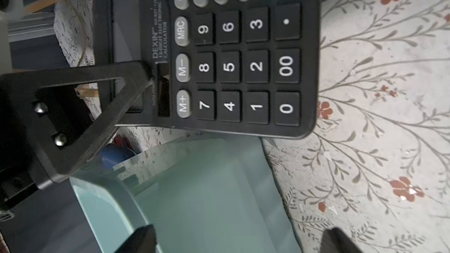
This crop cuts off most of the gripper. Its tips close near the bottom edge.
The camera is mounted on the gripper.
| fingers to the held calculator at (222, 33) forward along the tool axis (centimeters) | 8.4 |
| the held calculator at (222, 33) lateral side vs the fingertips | left |
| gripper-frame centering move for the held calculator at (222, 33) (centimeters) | left: 1.2; up: 5.3 |
